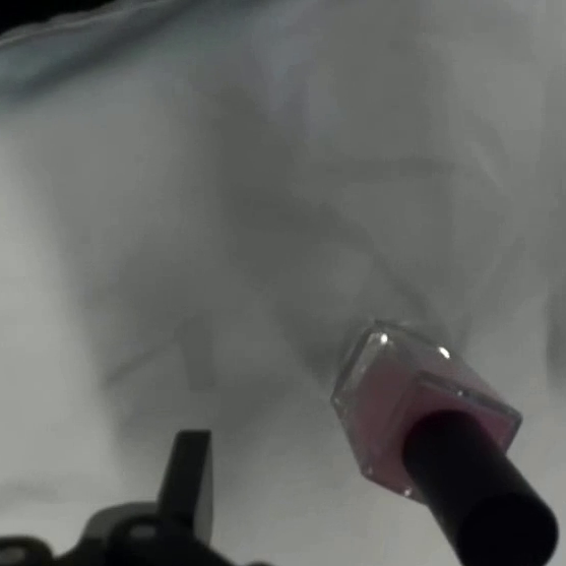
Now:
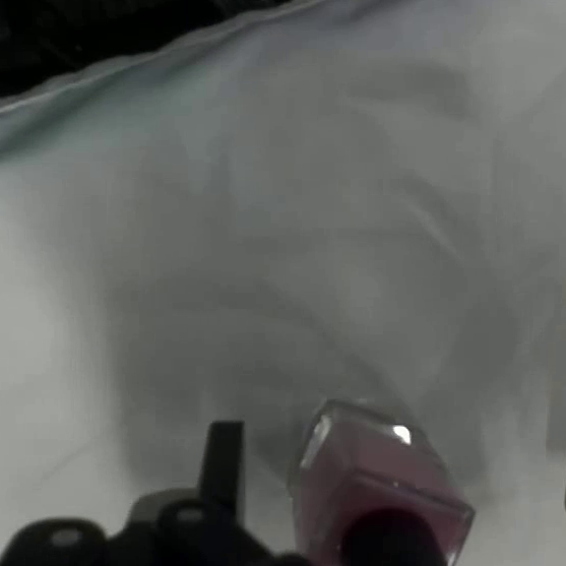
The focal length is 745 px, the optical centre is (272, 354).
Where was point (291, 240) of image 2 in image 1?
[355, 166]
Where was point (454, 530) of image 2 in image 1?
[505, 433]
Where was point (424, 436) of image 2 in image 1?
[460, 358]
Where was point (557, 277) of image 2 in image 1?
out of view
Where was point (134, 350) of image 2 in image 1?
[200, 263]
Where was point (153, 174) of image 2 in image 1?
[231, 95]
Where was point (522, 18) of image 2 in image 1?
out of view
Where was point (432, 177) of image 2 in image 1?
[489, 114]
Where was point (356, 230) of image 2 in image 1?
[415, 160]
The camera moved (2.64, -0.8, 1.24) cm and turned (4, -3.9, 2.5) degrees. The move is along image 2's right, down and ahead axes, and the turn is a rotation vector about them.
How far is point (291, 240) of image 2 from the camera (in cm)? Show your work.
Match in image 1: (355, 166)
Lens distortion: small
Corrected for the turn = (355, 166) rotated by (-4, 3.9, -2.5) degrees = (398, 214)
Disparity in x = 398 − 291 = 107 px
Pixels from centre = 398 − 272 = 126 px
Depth = (focal length × move right − pixels from centre × move ahead) / disparity = (745 × 2.64 − 126 × 1.24) / 107 = (1966.8 − 156.24) / 107 = 1810.56 / 107 = 16.9 cm
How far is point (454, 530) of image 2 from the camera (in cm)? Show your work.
Match in image 1: (505, 433)
Lens distortion: small
Corrected for the turn = (505, 433) rotated by (-4, 3.9, -2.5) degrees = (569, 477)
Disparity in x = 569 − 454 = 115 px
Pixels from centre = 569 − 272 = 297 px
Depth = (focal length × move right − pixels from centre × move ahead) / disparity = (745 × 2.64 − 297 × 1.24) / 115 = (1966.8 − 368.28) / 115 = 1598.52 / 115 = 13.9 cm
